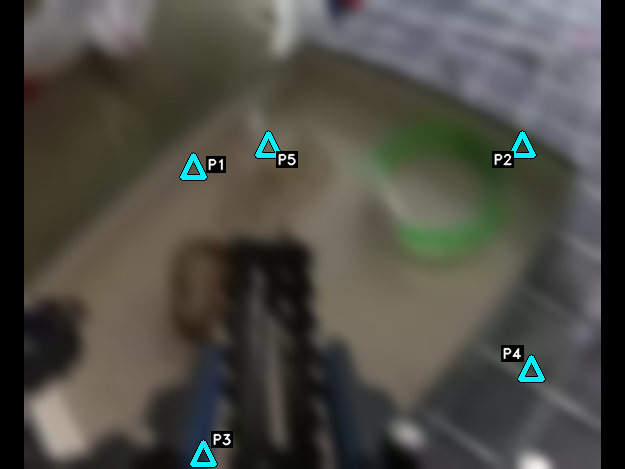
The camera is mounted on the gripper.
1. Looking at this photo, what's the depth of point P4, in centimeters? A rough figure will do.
18
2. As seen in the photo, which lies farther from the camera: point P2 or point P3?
point P2
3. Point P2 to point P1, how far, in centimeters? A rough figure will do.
20
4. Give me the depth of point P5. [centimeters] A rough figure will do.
25
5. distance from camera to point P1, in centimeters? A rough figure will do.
28
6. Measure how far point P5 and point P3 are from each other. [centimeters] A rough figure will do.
20
